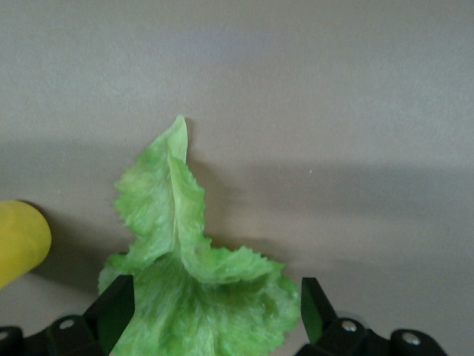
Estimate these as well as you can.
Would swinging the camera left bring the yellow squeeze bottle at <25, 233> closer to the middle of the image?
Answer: yes
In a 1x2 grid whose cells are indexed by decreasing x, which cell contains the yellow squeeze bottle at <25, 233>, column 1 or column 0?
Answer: column 1
